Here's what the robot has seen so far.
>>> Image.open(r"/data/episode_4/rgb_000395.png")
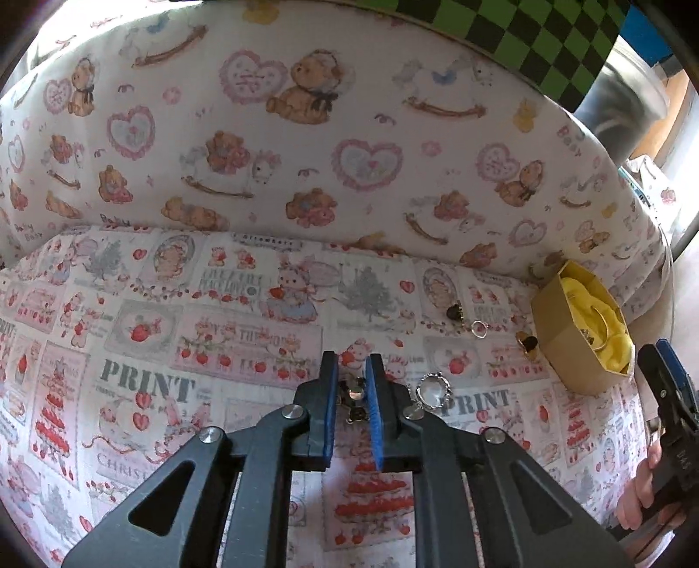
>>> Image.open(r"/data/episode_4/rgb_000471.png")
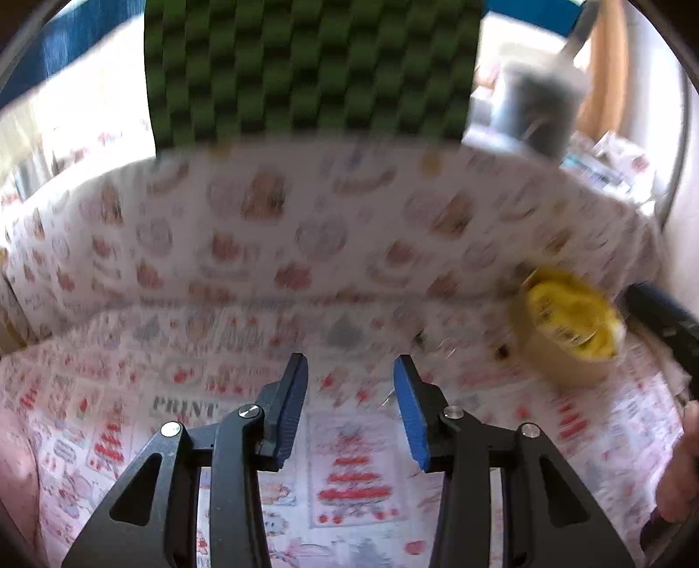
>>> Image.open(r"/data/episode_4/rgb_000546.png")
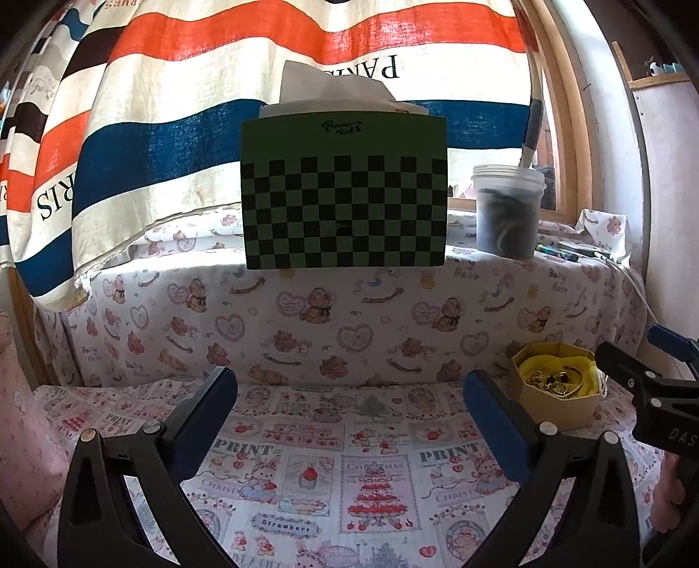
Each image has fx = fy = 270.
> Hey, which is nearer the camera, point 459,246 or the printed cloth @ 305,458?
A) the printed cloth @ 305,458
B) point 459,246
A
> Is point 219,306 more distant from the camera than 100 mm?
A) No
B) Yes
B
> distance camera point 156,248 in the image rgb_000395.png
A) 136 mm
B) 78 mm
A
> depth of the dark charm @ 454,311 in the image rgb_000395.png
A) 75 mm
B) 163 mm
B
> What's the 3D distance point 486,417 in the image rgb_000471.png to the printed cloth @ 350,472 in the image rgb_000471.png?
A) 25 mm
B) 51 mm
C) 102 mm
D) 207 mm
C
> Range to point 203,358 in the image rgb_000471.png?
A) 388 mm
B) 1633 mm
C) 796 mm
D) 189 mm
D
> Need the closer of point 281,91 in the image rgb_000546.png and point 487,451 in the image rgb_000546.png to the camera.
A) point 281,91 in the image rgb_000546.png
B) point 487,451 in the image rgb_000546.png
B
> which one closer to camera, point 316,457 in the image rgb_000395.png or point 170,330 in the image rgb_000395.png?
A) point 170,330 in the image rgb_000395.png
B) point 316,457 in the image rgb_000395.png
B
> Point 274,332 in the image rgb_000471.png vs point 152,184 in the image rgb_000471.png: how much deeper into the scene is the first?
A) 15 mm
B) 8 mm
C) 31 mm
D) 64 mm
D
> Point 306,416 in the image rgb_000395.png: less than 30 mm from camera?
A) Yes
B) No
B
